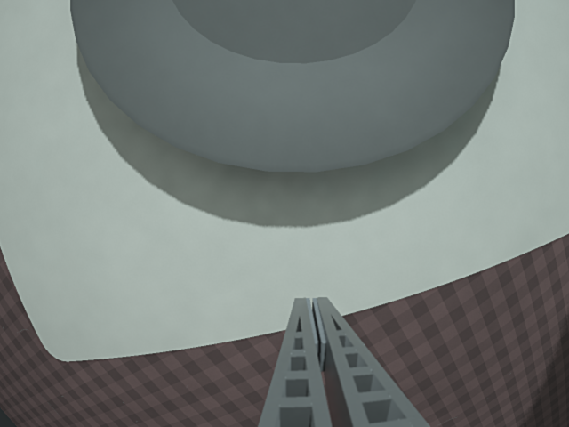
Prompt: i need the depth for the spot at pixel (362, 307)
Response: Approximately 6.8 in

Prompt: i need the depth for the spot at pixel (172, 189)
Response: Approximately 6.3 in

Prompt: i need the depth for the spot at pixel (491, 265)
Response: Approximately 6.6 in

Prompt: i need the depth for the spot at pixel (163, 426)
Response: Approximately 7.6 in

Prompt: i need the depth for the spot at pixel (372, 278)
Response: Approximately 6.6 in

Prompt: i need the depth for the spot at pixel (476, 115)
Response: Approximately 5.9 in

